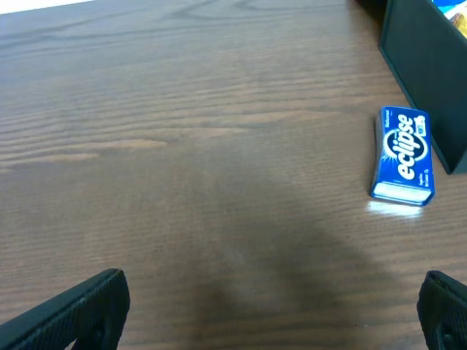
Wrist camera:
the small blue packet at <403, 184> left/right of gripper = Right.
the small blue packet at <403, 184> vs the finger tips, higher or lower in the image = Higher.
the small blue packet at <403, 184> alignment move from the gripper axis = Right by 3.5 inches; down by 1.0 inches.
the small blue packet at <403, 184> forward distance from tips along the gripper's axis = 4.5 inches.
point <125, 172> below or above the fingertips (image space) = Above.
